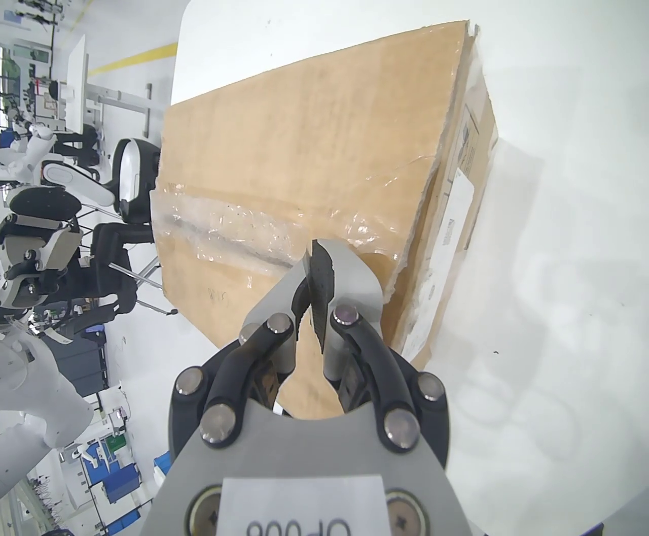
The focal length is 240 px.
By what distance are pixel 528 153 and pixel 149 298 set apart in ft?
10.577

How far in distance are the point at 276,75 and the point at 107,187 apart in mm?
2421

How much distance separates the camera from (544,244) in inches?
7.53

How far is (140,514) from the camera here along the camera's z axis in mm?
3564

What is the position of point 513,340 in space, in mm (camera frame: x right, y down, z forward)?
(186, 74, 215)

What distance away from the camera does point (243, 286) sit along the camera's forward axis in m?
0.185

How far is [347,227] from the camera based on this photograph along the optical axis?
0.118 m

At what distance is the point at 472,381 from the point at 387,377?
250 millimetres

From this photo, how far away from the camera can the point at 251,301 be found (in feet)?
0.607

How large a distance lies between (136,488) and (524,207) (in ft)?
20.036

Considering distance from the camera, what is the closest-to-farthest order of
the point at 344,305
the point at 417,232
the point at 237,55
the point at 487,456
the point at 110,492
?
the point at 344,305
the point at 417,232
the point at 487,456
the point at 237,55
the point at 110,492

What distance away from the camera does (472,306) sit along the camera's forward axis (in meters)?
0.235

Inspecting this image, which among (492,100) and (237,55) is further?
(237,55)

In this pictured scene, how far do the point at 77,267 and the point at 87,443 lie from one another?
4.059 metres

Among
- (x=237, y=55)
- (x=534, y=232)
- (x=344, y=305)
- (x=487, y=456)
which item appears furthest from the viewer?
(x=237, y=55)

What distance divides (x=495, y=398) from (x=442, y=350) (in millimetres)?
64

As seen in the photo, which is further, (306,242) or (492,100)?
(492,100)

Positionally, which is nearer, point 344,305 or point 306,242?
point 344,305

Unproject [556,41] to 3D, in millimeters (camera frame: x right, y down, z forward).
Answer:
(191, -172, 161)

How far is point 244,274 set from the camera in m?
0.180

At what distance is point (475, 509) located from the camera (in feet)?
0.815

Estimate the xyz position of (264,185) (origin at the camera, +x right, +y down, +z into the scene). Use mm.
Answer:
(-31, -47, 152)

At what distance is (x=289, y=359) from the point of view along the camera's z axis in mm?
81
